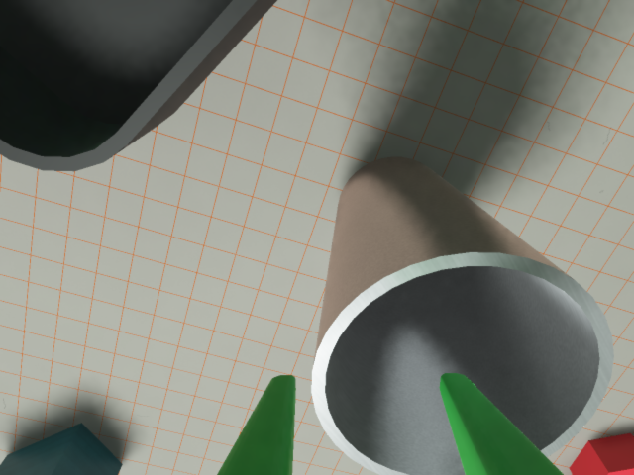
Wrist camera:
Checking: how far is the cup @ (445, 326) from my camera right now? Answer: 163 millimetres.
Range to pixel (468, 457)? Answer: 78 millimetres.
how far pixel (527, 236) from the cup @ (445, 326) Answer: 72 millimetres.
